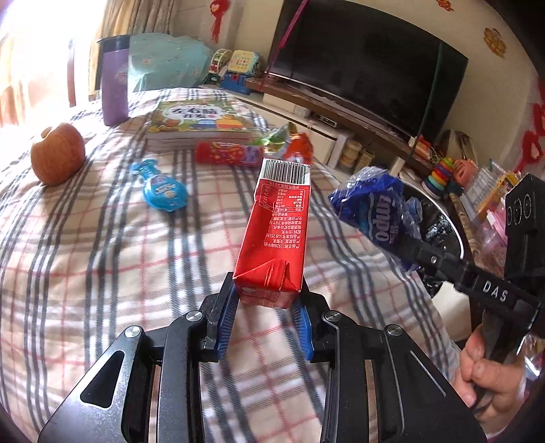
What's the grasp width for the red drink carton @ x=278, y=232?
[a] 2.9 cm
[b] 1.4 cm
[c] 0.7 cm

[a]

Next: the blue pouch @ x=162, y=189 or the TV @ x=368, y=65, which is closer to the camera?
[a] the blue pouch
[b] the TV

[a]

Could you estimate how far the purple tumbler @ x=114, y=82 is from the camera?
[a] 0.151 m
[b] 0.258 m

[b]

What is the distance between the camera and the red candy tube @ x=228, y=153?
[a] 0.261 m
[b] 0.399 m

[a]

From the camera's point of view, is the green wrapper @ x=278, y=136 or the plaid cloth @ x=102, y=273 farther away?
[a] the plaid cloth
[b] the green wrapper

[b]

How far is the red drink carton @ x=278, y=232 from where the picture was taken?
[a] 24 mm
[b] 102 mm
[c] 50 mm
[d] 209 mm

[b]

